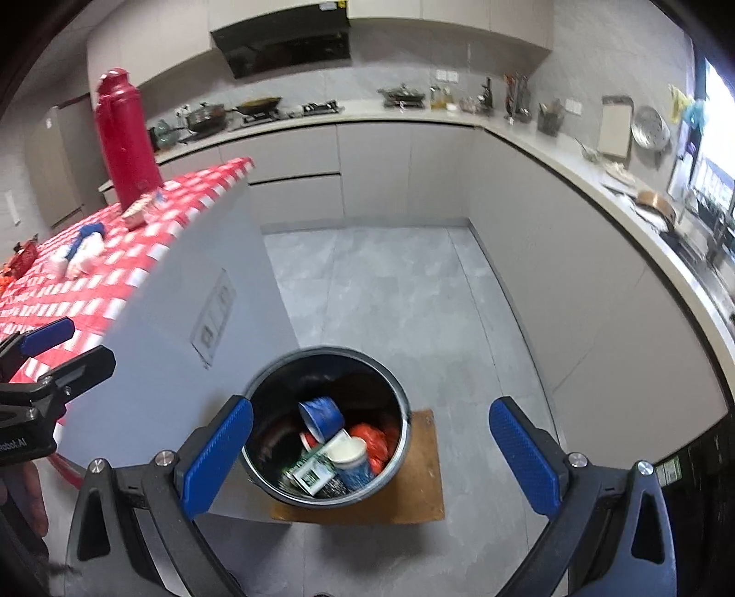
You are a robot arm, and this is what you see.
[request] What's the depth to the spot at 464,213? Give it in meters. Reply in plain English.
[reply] Measured from the camera, the spot at 464,213 is 1.806 meters away.
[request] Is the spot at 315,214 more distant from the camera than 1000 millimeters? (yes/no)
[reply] Yes
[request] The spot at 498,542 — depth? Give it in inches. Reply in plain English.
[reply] Measured from the camera, the spot at 498,542 is 25.9 inches away.
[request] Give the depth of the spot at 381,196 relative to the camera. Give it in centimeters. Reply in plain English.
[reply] The z-distance from the camera to the spot at 381,196 is 172.7 centimeters.
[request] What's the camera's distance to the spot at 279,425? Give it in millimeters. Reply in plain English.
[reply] In camera coordinates, the spot at 279,425 has a depth of 461 millimeters.
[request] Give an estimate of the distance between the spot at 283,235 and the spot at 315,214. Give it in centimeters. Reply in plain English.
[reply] The spot at 283,235 and the spot at 315,214 sit about 28.5 centimeters from each other.
